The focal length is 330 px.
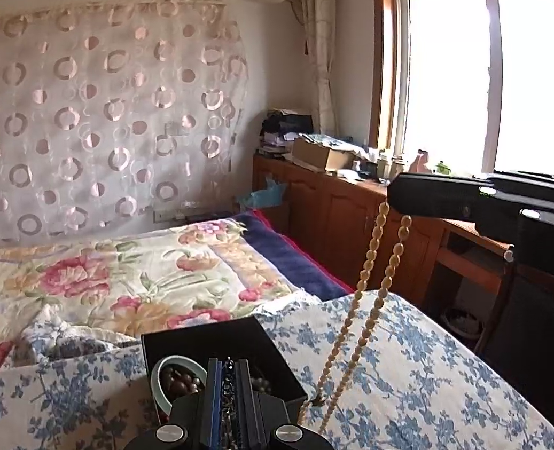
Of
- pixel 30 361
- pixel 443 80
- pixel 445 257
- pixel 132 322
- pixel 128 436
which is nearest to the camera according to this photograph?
pixel 128 436

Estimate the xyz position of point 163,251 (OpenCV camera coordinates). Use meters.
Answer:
(-0.443, 0.098, 1.230)

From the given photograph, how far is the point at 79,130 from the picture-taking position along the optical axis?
1649mm

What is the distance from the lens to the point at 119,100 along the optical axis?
173.5 centimetres

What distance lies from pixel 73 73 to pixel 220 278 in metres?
1.532

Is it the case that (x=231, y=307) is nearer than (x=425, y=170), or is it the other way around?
(x=231, y=307)

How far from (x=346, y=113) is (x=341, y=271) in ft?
3.615

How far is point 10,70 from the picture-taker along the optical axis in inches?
50.09

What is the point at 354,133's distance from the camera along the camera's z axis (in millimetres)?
2132

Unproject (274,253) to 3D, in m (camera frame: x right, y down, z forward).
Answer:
(-0.011, 0.113, 1.316)

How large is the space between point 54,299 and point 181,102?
151.6 centimetres

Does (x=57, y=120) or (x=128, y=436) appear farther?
(x=57, y=120)

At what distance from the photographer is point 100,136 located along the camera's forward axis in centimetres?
173.9

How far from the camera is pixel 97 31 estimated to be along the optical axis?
1509mm

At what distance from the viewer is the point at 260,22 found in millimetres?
2073

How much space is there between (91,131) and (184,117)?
23.35 inches

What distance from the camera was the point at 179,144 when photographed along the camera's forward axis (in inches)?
80.32

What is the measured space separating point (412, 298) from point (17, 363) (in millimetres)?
1520

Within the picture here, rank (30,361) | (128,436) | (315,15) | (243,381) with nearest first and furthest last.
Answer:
(243,381), (128,436), (30,361), (315,15)

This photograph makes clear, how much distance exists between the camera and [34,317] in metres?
0.721

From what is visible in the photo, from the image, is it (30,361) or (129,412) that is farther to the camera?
(30,361)

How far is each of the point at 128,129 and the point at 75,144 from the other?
1.110 ft

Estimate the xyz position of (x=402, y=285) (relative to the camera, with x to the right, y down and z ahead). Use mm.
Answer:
(602, 263, 1473)
